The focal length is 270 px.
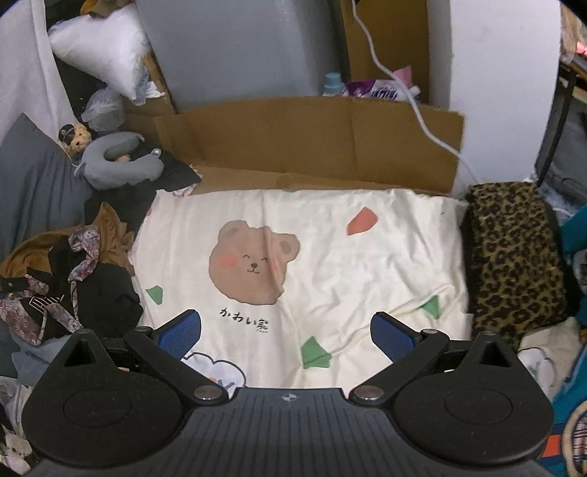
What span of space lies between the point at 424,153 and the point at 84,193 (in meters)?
0.938

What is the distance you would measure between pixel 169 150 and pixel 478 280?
956 millimetres

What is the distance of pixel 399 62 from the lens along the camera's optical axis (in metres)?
0.631

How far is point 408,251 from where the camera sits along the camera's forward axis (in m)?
0.488

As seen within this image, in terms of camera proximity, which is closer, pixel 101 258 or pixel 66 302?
pixel 66 302

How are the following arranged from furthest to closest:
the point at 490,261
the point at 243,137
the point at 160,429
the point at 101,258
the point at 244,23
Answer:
the point at 243,137, the point at 101,258, the point at 244,23, the point at 490,261, the point at 160,429

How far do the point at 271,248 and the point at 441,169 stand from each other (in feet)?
1.359

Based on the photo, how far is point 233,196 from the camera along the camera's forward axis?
69.6 centimetres

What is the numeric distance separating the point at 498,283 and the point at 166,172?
90.6 centimetres

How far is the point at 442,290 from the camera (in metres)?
0.419

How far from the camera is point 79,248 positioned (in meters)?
0.553

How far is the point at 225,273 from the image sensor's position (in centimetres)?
54.9

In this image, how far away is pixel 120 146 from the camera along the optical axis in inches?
29.58

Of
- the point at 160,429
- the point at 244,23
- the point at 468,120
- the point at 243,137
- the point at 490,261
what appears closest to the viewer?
the point at 160,429

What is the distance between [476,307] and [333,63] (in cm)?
74.3

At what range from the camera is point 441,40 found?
1.254ft

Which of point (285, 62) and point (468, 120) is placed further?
point (285, 62)

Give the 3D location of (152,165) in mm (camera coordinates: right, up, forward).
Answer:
(-430, 255, 735)

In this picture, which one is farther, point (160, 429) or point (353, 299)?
point (353, 299)

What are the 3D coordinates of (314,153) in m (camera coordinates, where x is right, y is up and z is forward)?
(0.058, 0.240, 0.661)

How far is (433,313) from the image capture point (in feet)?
1.318

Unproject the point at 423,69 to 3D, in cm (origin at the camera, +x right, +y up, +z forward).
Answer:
(39.8, 54.1, 61.8)

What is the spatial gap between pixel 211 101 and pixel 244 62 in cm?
17.4
